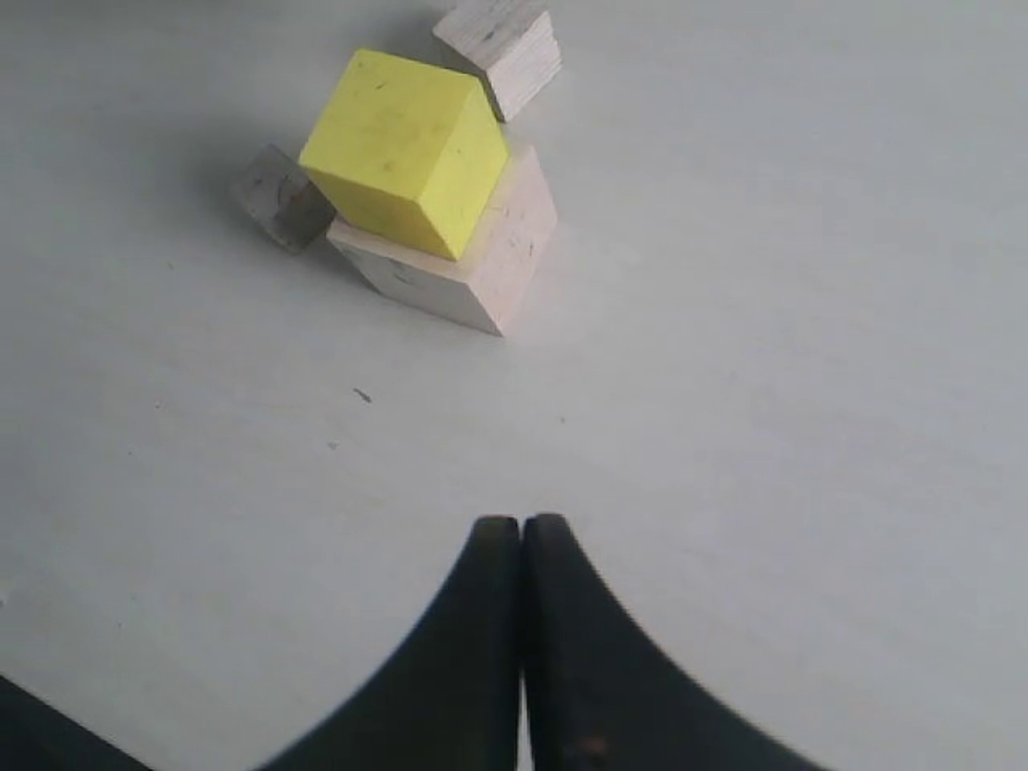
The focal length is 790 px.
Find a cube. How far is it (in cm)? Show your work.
Pixel: (408, 153)
Edges: (325, 109), (492, 189)
Size in pixels = sqrt((492 - 325)^2 + (189 - 109)^2) = 185 px
Real size ≈ 8.2 cm
Distance from the camera = focal length * real size / size in pixels = 790 * 8.2 / 185 = 35.0 cm
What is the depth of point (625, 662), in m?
0.078
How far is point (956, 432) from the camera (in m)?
0.371
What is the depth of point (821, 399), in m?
0.389
